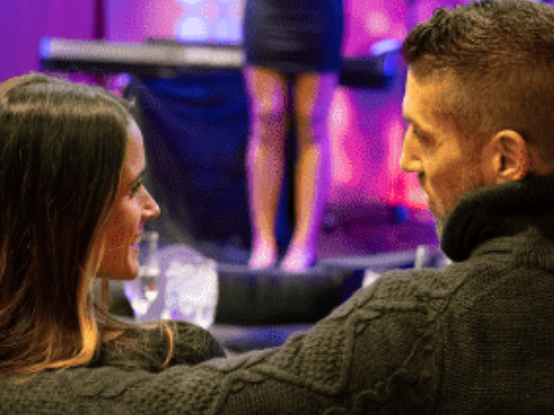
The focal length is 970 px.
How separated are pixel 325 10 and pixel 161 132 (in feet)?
3.50

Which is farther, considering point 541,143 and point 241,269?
point 241,269

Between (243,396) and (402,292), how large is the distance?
17 cm

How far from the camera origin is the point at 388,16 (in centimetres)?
575

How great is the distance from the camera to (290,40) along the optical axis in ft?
10.7

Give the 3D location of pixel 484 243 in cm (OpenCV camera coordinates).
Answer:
(20, 4, 95)

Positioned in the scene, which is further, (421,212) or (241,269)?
(421,212)

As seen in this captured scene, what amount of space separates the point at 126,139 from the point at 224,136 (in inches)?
125

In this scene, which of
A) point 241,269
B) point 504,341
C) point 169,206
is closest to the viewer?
point 504,341

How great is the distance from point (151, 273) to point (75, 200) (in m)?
0.66

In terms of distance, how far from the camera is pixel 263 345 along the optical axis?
2048 millimetres

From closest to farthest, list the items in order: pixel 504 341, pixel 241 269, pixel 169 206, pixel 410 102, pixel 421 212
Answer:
1. pixel 504 341
2. pixel 410 102
3. pixel 241 269
4. pixel 169 206
5. pixel 421 212

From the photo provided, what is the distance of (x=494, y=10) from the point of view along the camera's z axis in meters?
0.97

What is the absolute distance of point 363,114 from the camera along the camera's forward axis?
587 centimetres

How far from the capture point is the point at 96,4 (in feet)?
18.6

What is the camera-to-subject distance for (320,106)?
11.2 feet

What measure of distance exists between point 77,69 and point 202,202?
0.79m

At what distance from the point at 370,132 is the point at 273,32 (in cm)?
270

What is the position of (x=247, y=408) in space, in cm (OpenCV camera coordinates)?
(-3, 18, 86)

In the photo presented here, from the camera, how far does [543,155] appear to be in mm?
969

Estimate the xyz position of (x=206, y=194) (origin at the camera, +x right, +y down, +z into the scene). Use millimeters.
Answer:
(-304, -56, 4167)

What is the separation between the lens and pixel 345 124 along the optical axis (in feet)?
19.3

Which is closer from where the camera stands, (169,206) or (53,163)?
(53,163)
